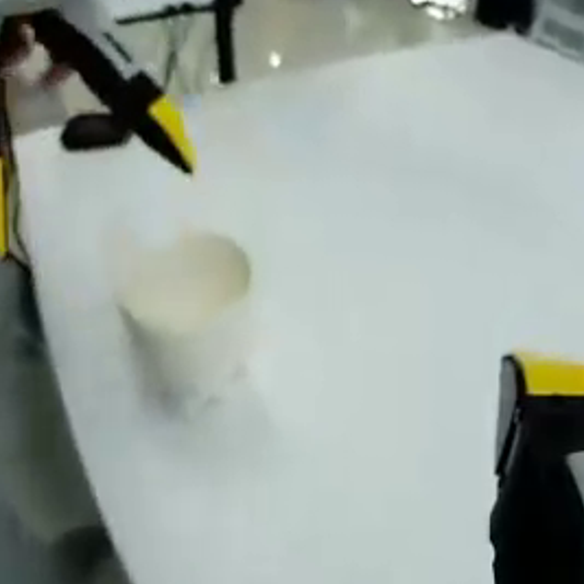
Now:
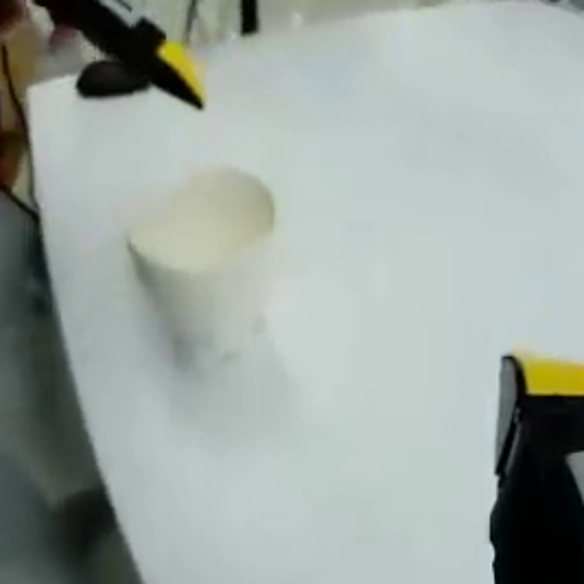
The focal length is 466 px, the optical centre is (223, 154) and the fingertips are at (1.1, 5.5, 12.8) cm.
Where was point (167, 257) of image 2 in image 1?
[152, 317]
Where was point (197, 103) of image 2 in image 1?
[183, 164]
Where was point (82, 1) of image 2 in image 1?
[82, 45]
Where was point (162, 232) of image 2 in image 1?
[147, 294]
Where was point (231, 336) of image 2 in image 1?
[214, 384]
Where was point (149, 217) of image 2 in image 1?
[134, 278]
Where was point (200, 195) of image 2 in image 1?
[180, 259]
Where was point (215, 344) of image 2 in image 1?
[199, 393]
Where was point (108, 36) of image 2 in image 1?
[104, 86]
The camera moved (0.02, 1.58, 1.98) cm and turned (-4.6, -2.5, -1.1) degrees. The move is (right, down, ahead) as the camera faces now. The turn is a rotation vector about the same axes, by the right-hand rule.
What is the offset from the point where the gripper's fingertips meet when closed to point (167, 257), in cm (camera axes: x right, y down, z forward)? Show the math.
Match in image 1: (152, 317)
Lens distortion: too large to triangulate
Estimated depth ≈ 19.9 cm
Right of the camera = (x − centre x) × depth ÷ focal length = (167 − 223) × 19.9 ÷ 466 = -2.4 cm
Down from the camera = (y − centre y) × depth ÷ focal length = (257 − 154) × 19.9 ÷ 466 = 4.4 cm
From the fingertips = (right, down, depth) − fingertips = (-2.4, 4.4, 19.9) − (1.1, 5.5, 12.8) = (-3.5, -1.1, 7.1) cm
Would the fingertips close on that exact spot? no
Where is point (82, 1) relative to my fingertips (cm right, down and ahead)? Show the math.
Match in image 1: (82, 45)
Lens distortion: too large to triangulate
Estimated depth ≈ 26.2 cm
Right of the camera ≈ -8.5 cm
Down from the camera ≈ -9.3 cm
From the fingertips = (right, down, depth) − fingertips = (-8.5, -9.3, 26.2) − (1.1, 5.5, 12.8) = (-9.6, -14.8, 13.4) cm
Would the fingertips close on that exact spot? no
